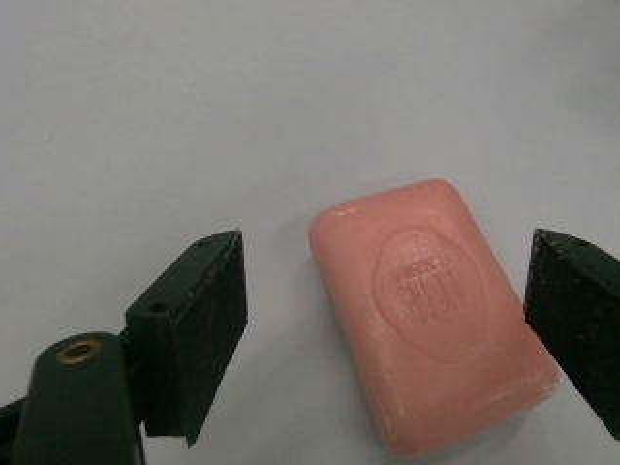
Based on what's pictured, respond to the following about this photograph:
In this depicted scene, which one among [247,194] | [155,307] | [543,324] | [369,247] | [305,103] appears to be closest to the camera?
[155,307]

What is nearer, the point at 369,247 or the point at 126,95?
the point at 369,247

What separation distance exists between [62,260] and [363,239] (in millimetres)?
112

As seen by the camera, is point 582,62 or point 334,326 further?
point 582,62

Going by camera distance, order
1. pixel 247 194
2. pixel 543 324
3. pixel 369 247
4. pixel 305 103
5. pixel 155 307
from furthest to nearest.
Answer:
pixel 305 103, pixel 247 194, pixel 369 247, pixel 543 324, pixel 155 307

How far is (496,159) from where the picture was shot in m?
0.173

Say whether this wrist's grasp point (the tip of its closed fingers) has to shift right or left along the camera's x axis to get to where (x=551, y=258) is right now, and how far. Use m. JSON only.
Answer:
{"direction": "right", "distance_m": 0.032}

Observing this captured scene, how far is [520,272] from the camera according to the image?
0.150 metres

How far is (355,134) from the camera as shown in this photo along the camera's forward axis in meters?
0.182

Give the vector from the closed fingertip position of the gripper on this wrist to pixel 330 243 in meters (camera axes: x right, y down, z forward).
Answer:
(-0.012, -0.004, 0.018)

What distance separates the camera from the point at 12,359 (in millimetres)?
146

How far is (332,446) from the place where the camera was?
0.420ft

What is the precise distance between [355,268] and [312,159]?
6.8 cm

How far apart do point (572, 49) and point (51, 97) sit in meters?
0.252

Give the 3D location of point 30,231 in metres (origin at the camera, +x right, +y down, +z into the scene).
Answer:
(-0.106, 0.000, 0.167)

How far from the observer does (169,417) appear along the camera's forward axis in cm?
6.9

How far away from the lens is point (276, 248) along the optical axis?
15.9cm

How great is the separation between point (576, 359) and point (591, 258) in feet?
0.066

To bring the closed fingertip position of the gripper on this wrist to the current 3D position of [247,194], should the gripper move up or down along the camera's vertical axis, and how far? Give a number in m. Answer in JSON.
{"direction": "up", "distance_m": 0.023}

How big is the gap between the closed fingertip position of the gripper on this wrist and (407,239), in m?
0.020

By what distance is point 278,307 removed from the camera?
0.489 feet

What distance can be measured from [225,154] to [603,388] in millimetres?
153

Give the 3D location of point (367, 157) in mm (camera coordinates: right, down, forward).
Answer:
(24, -31, 176)

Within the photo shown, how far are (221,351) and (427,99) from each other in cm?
15.4

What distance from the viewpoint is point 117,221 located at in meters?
0.168

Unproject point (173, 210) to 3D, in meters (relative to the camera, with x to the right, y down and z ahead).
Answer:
(-0.053, -0.009, 0.169)

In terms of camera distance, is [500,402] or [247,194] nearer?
[500,402]
